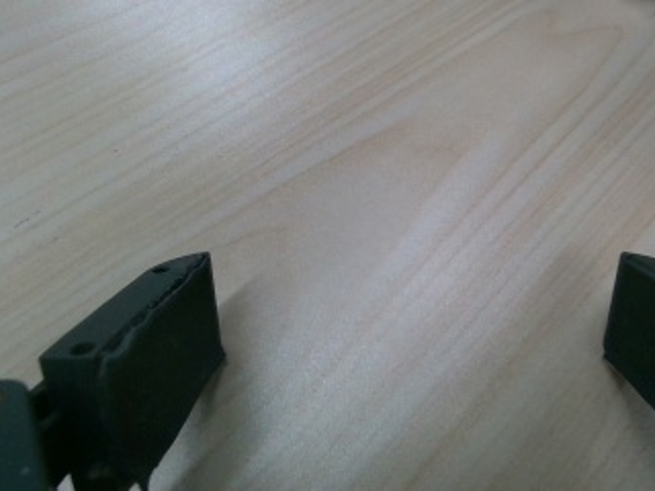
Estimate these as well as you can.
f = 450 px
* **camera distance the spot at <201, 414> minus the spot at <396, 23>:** -54 mm.
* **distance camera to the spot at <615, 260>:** 105 mm.
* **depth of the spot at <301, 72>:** 143 mm.
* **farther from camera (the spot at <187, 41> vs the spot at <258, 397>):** The spot at <187, 41>.
